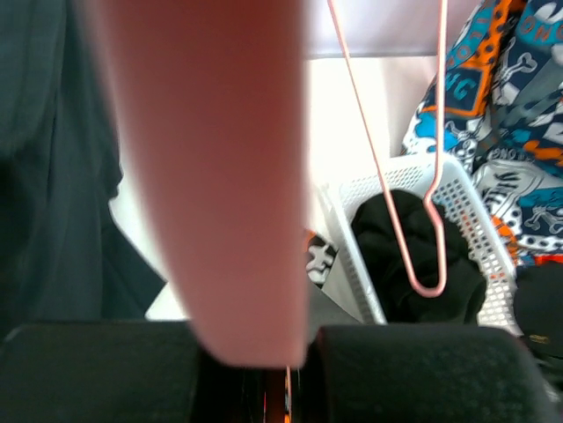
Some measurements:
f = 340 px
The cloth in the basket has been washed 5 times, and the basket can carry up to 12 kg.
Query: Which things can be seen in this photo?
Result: There is a plastic basket with cloth in it, a bent wire object, patterned fabric, dark fabric, a blurry strip close to the camera and dark gripper jaws.
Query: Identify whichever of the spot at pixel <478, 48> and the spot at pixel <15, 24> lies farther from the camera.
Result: the spot at pixel <478, 48>
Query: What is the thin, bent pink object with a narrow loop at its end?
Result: It looks like a wire clothes hanger.
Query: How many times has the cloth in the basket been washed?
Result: 5 times
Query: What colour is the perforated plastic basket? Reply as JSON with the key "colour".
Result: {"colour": "white"}
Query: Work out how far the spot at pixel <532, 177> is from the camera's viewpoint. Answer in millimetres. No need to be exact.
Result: 605 mm
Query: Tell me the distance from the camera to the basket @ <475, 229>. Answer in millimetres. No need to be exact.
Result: 572 mm
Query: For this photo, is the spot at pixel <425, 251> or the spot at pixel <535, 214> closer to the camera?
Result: the spot at pixel <425, 251>
